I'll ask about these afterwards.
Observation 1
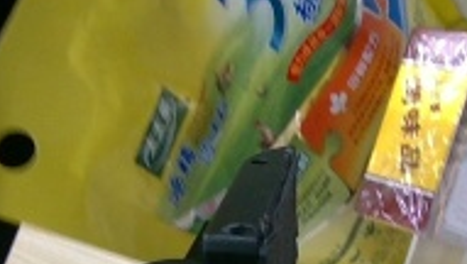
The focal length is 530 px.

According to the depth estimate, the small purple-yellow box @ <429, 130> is 16 cm from the camera.
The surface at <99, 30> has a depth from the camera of 11 cm.
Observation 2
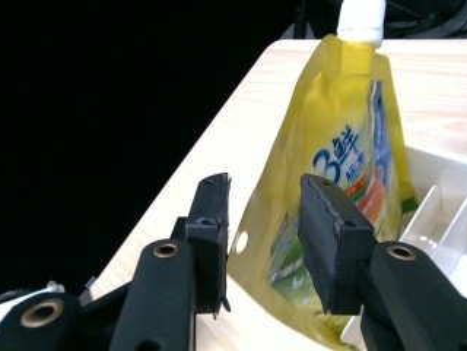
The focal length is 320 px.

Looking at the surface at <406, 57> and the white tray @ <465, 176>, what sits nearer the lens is the white tray @ <465, 176>.
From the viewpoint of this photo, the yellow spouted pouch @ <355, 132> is 15 cm away.
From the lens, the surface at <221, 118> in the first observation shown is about 14 cm away.
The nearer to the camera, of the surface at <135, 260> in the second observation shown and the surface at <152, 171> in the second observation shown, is the surface at <135, 260> in the second observation shown.
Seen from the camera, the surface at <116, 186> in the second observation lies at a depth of 104 cm.
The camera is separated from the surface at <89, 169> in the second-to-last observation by 11 cm.
